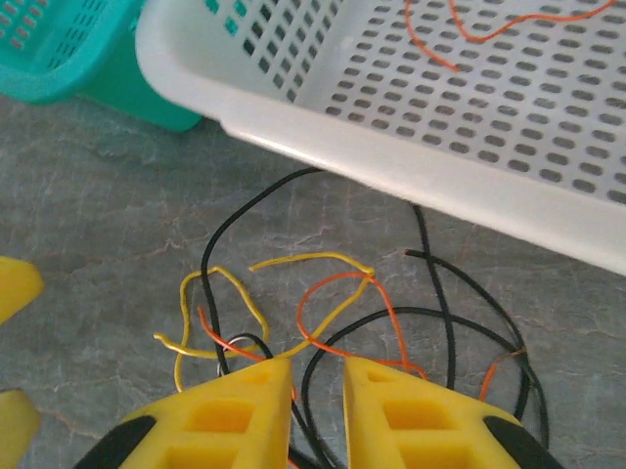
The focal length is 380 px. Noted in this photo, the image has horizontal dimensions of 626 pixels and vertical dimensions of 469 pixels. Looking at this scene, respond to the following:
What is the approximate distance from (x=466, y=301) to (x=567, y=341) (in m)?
0.049

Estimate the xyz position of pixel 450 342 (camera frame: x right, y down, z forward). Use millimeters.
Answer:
(68, 57, 194)

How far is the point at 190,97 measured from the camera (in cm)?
14.1

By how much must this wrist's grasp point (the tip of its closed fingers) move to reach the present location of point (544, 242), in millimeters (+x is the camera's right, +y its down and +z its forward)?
(60, -32, 7)

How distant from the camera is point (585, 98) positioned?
7.82 inches

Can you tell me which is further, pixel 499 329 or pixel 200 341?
pixel 200 341

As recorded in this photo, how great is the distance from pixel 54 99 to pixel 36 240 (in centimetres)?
18.0

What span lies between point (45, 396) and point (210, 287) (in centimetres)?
13.8

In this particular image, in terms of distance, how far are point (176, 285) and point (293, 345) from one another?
8.8 cm

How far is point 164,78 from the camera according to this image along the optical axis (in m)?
0.147

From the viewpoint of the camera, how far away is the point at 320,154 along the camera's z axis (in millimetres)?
122

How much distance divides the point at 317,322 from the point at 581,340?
13.1 cm

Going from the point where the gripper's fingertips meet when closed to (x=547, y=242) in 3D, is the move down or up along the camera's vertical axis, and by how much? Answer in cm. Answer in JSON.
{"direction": "up", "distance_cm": 3.2}

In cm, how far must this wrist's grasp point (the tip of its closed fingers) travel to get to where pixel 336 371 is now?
12.1

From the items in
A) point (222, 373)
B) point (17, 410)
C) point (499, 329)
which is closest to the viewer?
point (17, 410)

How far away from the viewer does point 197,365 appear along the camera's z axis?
22.9cm

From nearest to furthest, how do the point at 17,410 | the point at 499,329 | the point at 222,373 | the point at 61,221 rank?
the point at 17,410 → the point at 499,329 → the point at 222,373 → the point at 61,221

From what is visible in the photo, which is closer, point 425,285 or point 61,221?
point 425,285

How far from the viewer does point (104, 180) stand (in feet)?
0.925

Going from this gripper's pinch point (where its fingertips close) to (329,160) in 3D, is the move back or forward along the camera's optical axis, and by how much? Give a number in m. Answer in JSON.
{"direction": "forward", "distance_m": 0.027}

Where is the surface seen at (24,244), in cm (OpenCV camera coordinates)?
(-22.2, 1.0, 28.8)

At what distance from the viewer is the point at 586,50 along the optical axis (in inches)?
8.03

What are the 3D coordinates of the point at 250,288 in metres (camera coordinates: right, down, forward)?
(-0.040, 0.035, 0.231)

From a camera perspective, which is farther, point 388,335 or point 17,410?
point 388,335

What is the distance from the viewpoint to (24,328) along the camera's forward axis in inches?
10.62

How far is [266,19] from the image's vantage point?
198 mm

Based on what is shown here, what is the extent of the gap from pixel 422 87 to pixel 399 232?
8.7 cm
